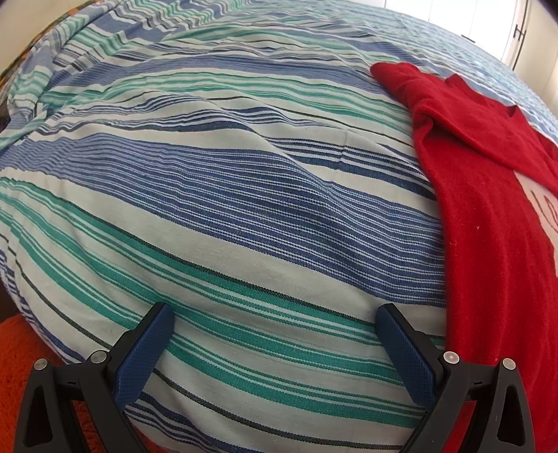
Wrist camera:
depth of the point at (278,44):
11.0 inches
the point at (164,202) depth:
4.5 inches
depth reading for the point at (202,368):
3.1 inches
the point at (298,273) camera range:
3.7 inches
the point at (270,50) camera range:
10.5 inches
relative depth the point at (156,96) wrt the point at (333,186):
2.9 inches
est. distance the point at (270,50) to the point at (333,186):
10.7 inches
